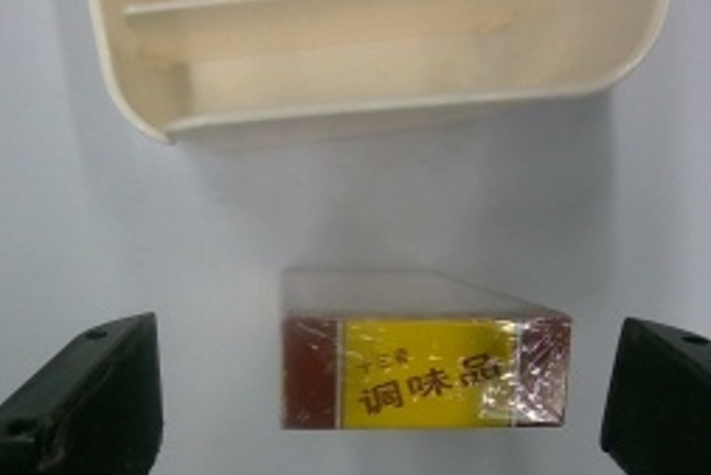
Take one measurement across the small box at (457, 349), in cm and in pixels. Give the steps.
Real size ~ 5.7 cm
Opposite edges: (285, 349), (569, 349)
Size in the image = 569 - 285 = 284 px
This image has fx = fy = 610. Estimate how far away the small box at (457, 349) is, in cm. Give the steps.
Depth = focal length * real size / size in the image = 610 * 5.7 / 284 = 12.2 cm
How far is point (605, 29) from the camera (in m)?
0.159
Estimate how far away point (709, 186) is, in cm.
24.6
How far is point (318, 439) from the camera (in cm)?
25.2
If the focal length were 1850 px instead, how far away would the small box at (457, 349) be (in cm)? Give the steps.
Depth = focal length * real size / size in the image = 1850 * 5.7 / 284 = 37.1 cm
